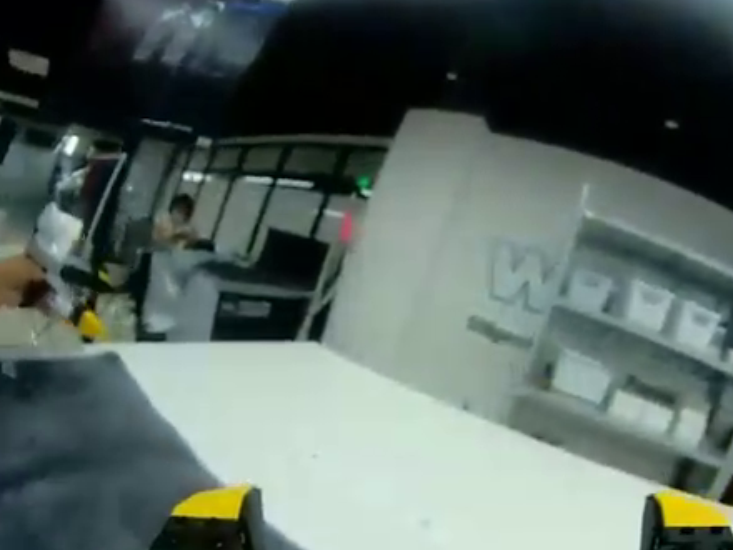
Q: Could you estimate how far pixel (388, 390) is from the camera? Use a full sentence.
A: Pixel (388, 390) has a depth from the camera of 95 cm.
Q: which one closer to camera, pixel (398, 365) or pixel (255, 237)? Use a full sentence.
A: Of pixel (398, 365) and pixel (255, 237), the camera is closer to pixel (398, 365).
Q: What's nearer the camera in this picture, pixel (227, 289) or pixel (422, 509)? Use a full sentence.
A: Between pixel (227, 289) and pixel (422, 509), the lens is nearest to pixel (422, 509).
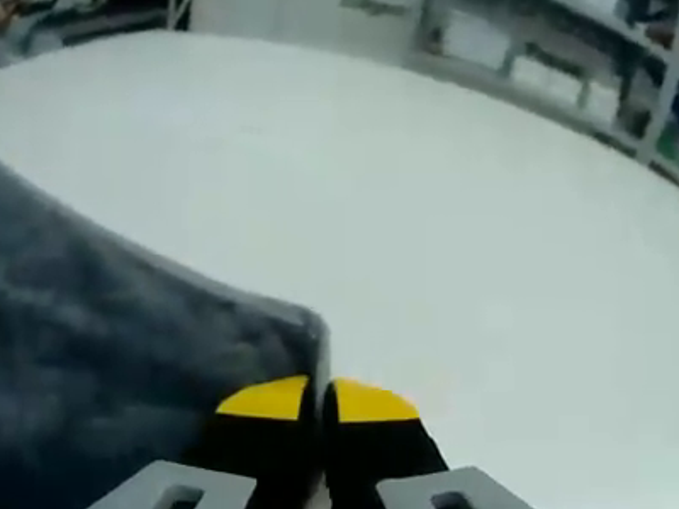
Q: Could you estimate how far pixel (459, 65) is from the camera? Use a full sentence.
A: Pixel (459, 65) has a depth from the camera of 178 cm.
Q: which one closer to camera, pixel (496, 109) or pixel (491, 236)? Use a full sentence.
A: Of pixel (496, 109) and pixel (491, 236), the camera is closer to pixel (491, 236).
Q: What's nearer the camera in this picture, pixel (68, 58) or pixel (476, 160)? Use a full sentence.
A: Between pixel (68, 58) and pixel (476, 160), the lens is nearest to pixel (476, 160).
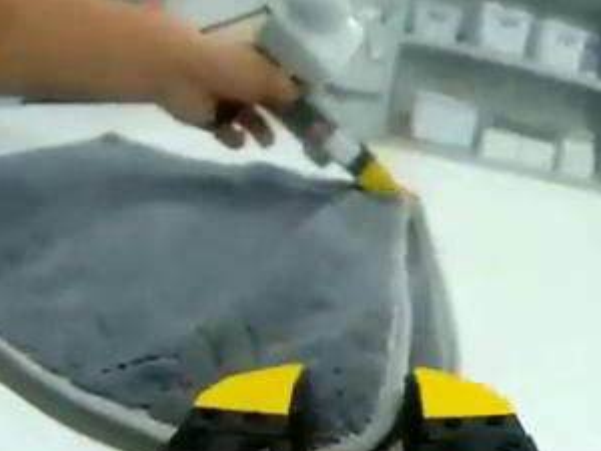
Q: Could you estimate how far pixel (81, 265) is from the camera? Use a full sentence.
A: Pixel (81, 265) has a depth from the camera of 20 cm.
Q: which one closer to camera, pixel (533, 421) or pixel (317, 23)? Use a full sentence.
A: Of pixel (533, 421) and pixel (317, 23), the camera is closer to pixel (533, 421).
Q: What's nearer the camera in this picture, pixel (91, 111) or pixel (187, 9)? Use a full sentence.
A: Between pixel (91, 111) and pixel (187, 9), the lens is nearest to pixel (91, 111).
